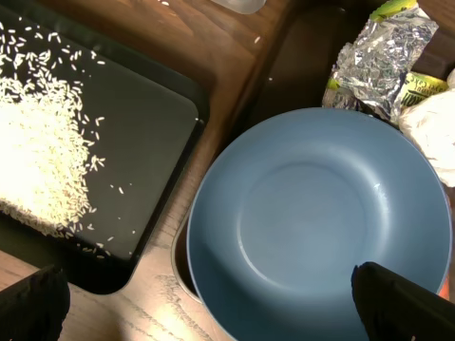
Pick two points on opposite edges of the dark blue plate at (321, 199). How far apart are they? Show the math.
Actual size: about 19.8 cm
Edges: (189, 225), (450, 225)
Size in pixels = 450 - 189 = 261 px
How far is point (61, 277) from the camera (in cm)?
9.3
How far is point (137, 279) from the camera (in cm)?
28.7
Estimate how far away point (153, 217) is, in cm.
27.8
